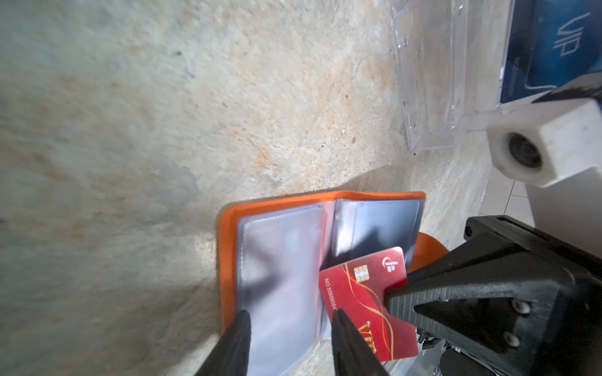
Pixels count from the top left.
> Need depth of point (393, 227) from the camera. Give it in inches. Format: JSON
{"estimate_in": 5.6}
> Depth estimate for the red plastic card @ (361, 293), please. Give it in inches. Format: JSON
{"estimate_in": 5.2}
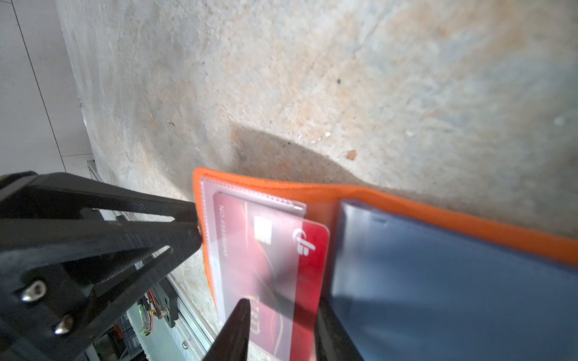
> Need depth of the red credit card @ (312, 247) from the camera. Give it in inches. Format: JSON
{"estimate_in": 2.9}
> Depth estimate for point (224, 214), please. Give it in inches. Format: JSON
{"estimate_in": 3.7}
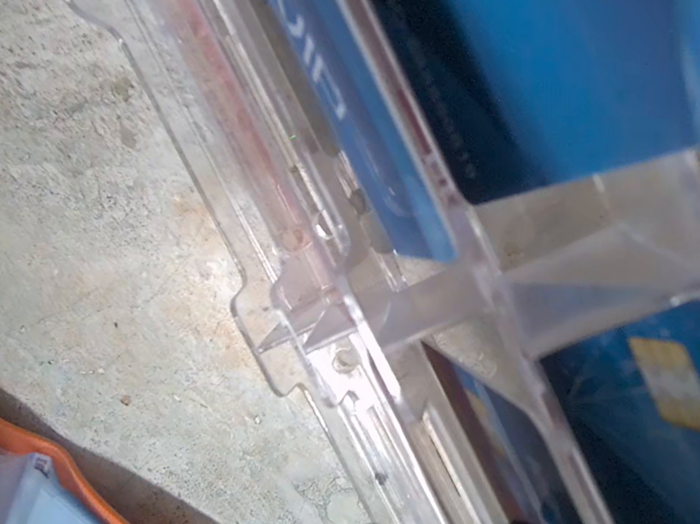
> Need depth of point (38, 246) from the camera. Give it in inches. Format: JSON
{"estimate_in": 7.9}
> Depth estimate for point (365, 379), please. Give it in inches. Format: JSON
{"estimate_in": 6.9}
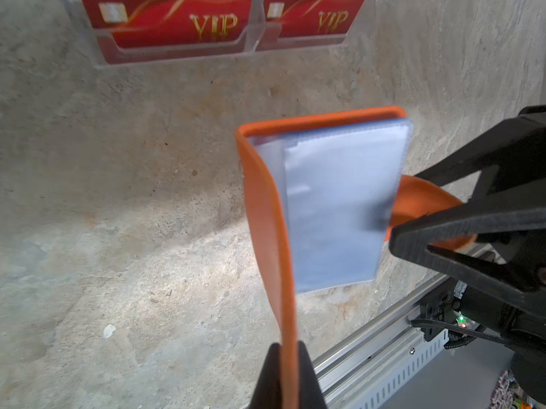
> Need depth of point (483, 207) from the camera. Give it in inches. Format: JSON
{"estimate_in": 3.8}
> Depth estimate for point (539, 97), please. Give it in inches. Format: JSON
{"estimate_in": 16.6}
